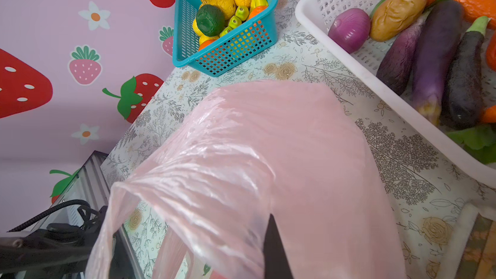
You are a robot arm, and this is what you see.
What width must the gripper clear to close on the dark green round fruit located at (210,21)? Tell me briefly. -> 67 mm, roughly.
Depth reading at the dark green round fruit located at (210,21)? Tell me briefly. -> 477 mm.
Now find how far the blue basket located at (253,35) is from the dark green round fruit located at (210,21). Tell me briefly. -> Estimated: 125 mm.
